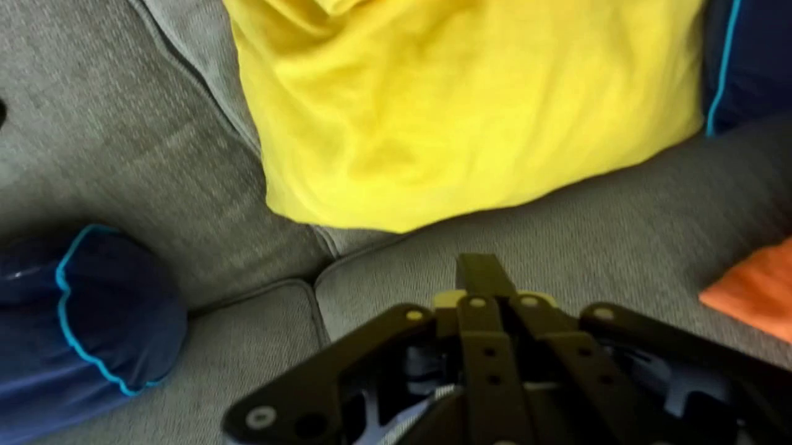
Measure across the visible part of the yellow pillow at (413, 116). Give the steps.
Actual span ≈ 34.8 cm
Endpoints: (252, 116), (702, 116)
Apparent span = 702 - 252 = 450 px
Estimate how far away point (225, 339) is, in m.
0.47
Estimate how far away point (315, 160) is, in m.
0.30
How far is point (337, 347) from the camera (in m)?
0.11
